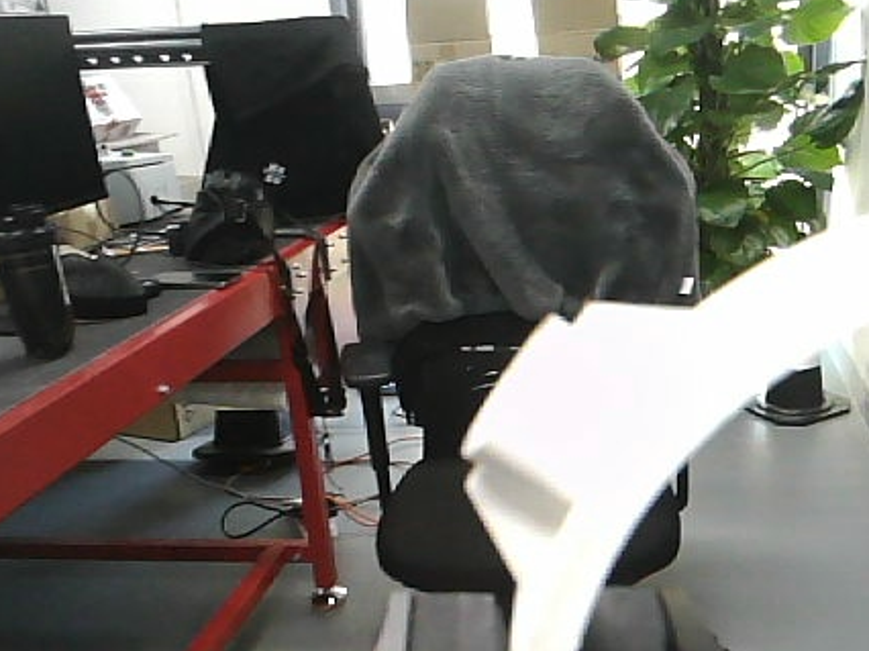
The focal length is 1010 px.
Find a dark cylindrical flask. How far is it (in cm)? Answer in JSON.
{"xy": [25, 249], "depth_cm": 136.0}
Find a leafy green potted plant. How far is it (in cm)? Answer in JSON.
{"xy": [723, 76], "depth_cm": 261.0}
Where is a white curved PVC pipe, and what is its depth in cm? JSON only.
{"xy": [564, 484], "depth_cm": 8.9}
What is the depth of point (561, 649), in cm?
8.5
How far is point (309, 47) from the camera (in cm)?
204.2
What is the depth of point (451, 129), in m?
1.795
